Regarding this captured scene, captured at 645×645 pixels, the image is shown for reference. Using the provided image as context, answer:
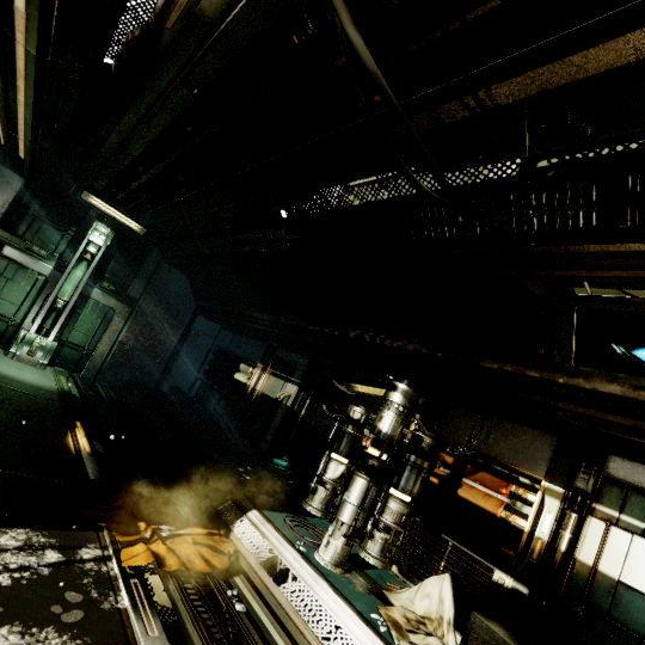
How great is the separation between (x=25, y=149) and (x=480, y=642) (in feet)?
32.9

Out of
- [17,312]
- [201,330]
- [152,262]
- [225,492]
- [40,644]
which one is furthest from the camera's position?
[201,330]

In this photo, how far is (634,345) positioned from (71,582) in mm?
5596

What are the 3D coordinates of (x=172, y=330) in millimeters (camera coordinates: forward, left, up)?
(11960, 4796, -292)

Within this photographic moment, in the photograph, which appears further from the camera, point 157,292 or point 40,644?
point 157,292

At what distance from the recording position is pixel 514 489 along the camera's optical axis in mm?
4966

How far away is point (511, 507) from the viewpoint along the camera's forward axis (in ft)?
16.3

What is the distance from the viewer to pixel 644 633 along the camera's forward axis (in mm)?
3608

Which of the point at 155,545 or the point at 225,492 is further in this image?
the point at 225,492

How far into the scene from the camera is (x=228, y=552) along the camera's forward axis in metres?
4.34

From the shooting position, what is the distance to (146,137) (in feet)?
21.6

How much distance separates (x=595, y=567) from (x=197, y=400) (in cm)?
1055

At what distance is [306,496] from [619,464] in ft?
16.7

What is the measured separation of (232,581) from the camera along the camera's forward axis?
401 cm

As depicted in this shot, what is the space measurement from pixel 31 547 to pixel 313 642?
105 inches

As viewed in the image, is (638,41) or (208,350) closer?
(638,41)

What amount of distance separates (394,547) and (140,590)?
2.58m

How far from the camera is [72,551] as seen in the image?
3.25 m

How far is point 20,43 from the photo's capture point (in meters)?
3.81

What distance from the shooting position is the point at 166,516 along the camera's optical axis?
4559mm

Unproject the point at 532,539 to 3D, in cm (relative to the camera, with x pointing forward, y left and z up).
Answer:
(450, -248, -260)

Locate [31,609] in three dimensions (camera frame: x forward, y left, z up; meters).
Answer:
(2.47, 2.03, -2.01)

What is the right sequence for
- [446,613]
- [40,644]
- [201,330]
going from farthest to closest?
[201,330]
[446,613]
[40,644]
